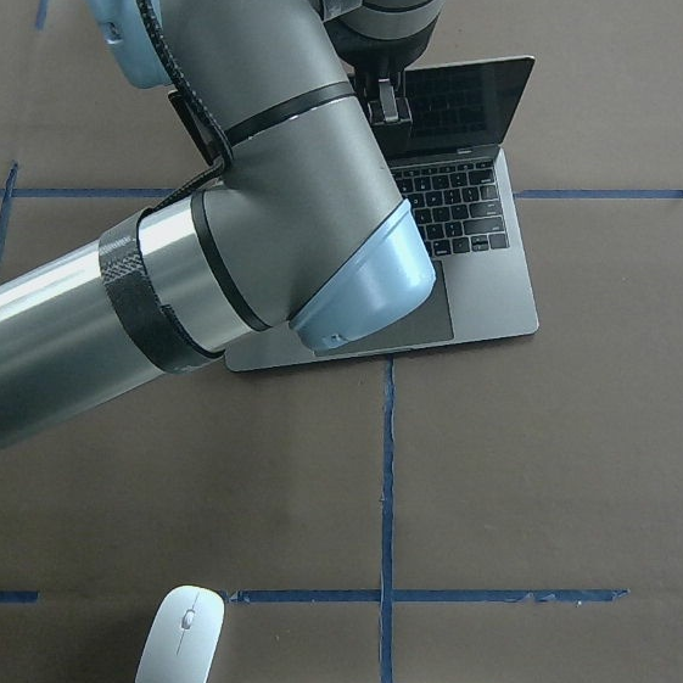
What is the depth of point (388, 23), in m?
0.480
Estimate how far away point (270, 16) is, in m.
0.371
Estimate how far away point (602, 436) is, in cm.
81.0
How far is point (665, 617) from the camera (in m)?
0.754
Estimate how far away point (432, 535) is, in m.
0.773
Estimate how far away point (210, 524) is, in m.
0.776
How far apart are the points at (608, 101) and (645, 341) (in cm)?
27.8
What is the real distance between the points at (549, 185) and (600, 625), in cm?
43.4
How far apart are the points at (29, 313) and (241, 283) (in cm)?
10.0
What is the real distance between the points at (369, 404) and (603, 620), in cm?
28.5
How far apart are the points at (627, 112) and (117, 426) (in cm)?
62.4
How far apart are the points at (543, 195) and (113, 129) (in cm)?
46.9
